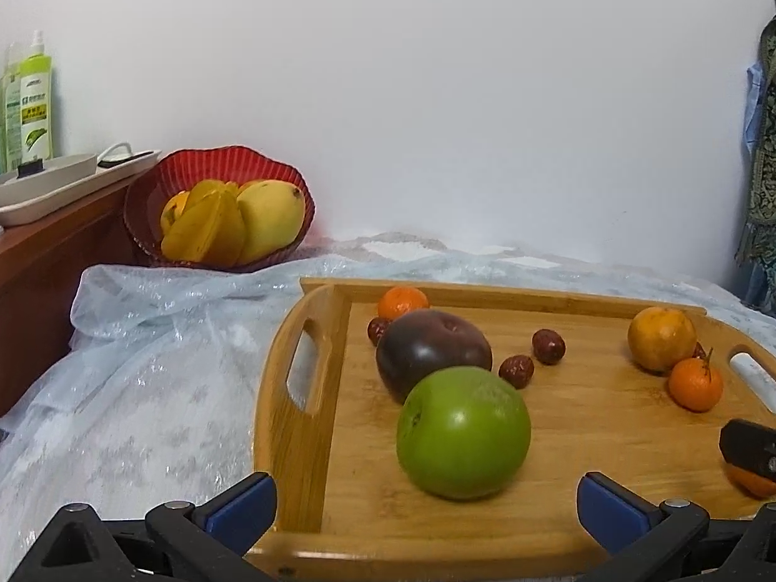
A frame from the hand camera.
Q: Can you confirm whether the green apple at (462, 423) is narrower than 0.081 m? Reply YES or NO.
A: YES.
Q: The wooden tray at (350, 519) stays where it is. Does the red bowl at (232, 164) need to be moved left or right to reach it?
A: Right.
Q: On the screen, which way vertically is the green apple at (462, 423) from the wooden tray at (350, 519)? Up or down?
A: Up.
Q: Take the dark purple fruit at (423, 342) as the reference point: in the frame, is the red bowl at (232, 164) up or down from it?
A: Up.
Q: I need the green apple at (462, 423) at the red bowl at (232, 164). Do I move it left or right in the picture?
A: Left.
